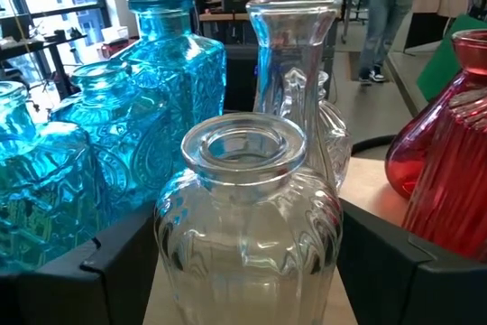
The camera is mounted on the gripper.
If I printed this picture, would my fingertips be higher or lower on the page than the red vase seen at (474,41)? The fingertips are lower in the picture.
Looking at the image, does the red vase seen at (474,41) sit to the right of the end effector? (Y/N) Y
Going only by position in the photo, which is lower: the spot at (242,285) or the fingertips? The spot at (242,285) is lower in the photo.
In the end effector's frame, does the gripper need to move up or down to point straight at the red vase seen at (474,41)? It's up in the gripper's frame.
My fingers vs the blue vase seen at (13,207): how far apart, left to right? From here, 83 millimetres left.
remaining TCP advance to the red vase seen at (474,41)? 63 millimetres ahead.
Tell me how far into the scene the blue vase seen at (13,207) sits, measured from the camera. Looks like 103 millimetres.
